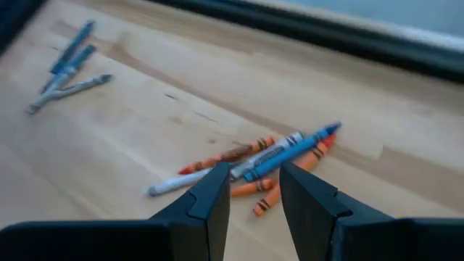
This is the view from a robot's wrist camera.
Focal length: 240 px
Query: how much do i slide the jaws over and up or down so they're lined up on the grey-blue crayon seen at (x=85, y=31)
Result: Left by 220 mm; up by 70 mm
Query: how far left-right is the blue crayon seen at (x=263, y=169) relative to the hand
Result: Right by 12 mm
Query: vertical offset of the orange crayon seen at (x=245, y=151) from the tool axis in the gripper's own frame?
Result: Down by 34 mm
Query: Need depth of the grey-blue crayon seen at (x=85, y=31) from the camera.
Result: Around 322 mm
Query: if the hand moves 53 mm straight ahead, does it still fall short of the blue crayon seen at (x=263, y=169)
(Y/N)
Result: Y
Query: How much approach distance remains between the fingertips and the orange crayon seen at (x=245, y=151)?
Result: Around 92 mm
